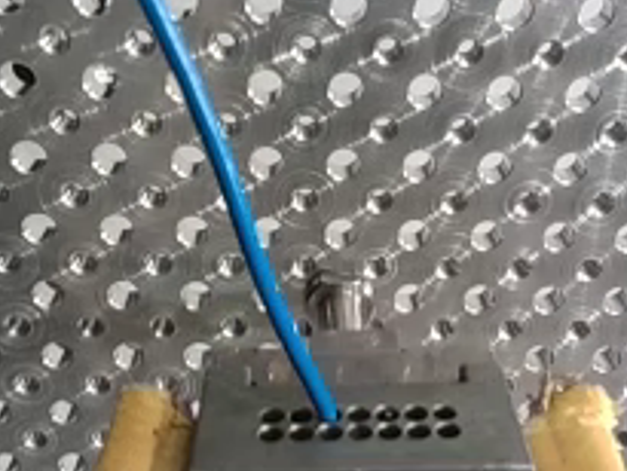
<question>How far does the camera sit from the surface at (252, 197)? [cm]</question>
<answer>24.4 centimeters</answer>
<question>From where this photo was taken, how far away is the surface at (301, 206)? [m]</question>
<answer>0.247 meters</answer>
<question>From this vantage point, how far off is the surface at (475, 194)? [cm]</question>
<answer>24.5 centimeters</answer>
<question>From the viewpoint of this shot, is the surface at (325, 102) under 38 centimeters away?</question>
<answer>yes</answer>
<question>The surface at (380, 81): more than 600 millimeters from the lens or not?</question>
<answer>no</answer>
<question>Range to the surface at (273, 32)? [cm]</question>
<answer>22.6 centimeters</answer>
